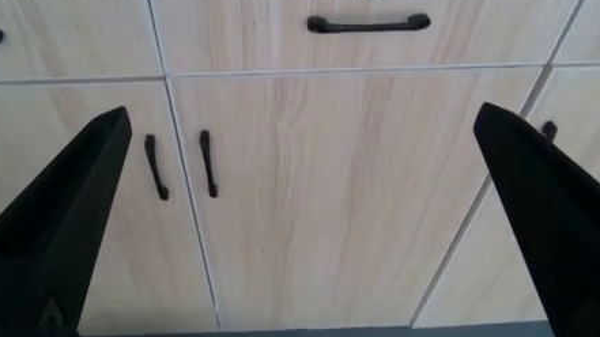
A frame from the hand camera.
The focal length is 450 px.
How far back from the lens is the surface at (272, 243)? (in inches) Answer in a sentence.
The range from the camera to the surface at (272, 243) is 33.6 inches.
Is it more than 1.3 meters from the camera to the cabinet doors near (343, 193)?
No.
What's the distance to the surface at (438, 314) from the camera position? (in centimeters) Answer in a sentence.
The z-distance from the camera to the surface at (438, 314) is 115.3 centimeters.
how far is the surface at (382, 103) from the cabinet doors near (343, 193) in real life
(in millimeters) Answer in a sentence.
The estimated distance from the surface at (382, 103) to the cabinet doors near (343, 193) is 203 millimeters.
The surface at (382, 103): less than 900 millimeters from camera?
Yes.
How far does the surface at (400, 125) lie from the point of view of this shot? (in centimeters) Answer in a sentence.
The estimated depth of the surface at (400, 125) from the camera is 63.4 centimeters.
